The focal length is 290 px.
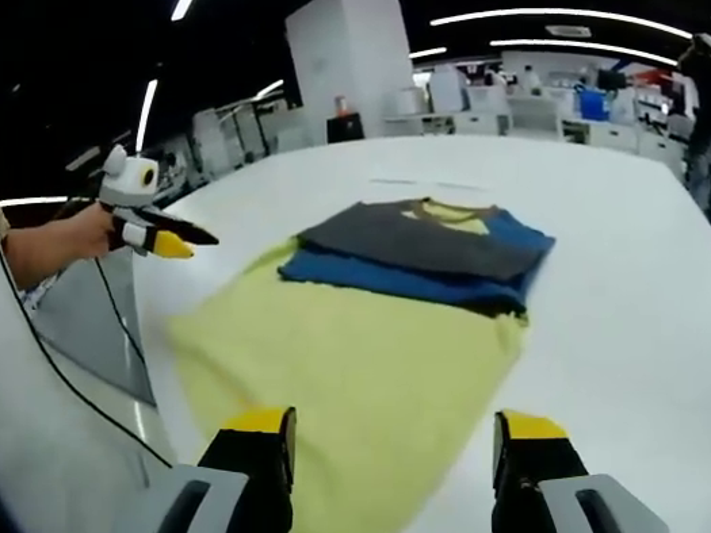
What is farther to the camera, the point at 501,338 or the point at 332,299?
the point at 332,299

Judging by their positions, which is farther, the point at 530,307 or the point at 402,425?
the point at 530,307

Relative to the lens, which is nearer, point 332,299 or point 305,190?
point 332,299

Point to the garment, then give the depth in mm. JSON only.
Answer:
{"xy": [343, 365], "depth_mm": 215}

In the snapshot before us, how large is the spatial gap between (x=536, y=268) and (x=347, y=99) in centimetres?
304.5

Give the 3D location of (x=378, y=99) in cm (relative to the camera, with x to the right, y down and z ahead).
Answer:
(20.2, -178.3, 267.5)

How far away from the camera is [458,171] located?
0.58 metres

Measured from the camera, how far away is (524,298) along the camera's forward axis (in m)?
0.21

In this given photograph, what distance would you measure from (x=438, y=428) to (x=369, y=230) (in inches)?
11.28

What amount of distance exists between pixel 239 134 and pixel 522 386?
6205 mm

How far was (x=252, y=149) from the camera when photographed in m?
5.30

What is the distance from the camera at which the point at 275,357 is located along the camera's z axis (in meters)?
0.24

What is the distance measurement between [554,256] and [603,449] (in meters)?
0.22

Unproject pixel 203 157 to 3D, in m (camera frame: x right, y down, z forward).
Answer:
(-3.140, -2.219, 4.977)

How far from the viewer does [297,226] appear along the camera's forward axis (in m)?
0.50

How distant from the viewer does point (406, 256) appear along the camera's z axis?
1.032ft

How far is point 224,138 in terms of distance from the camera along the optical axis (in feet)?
16.73

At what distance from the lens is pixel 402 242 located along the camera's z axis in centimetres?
34.5

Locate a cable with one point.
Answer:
[61, 376]
